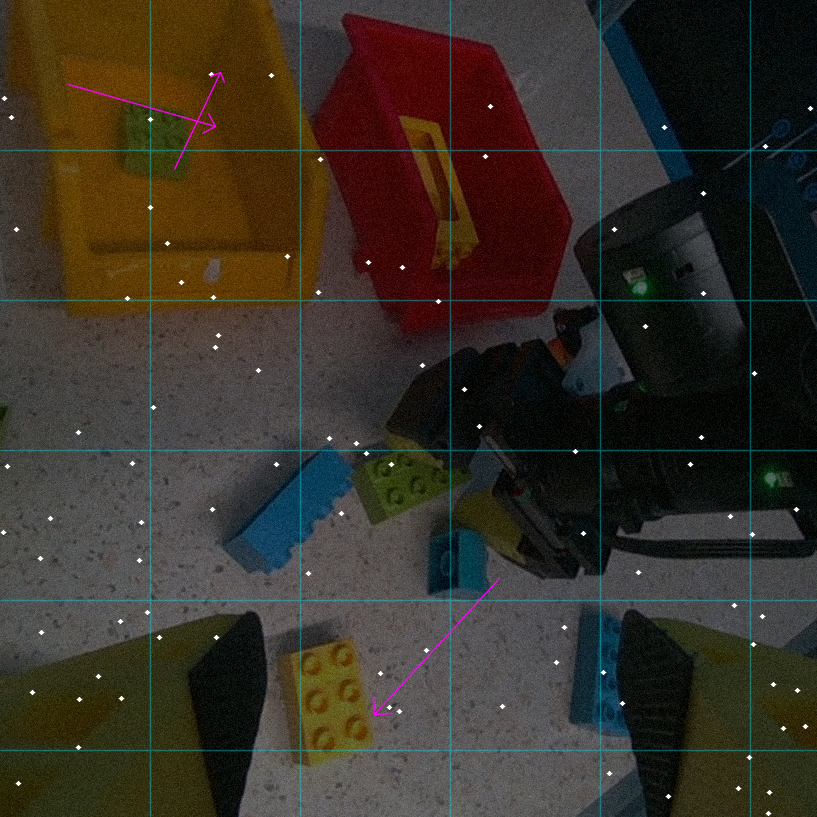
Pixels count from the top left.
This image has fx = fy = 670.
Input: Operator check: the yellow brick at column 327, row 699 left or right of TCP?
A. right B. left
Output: B. left
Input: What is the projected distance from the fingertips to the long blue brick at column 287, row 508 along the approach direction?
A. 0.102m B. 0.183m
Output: B. 0.183m
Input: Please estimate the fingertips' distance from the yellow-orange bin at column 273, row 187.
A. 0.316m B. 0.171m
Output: A. 0.316m
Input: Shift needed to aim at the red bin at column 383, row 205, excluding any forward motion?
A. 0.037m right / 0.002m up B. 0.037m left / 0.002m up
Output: B. 0.037m left / 0.002m up
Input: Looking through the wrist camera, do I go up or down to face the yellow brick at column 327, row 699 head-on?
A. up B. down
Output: B. down
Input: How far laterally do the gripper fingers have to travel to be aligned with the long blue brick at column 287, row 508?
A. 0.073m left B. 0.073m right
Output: A. 0.073m left
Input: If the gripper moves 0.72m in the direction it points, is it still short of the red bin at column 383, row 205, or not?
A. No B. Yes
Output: A. No
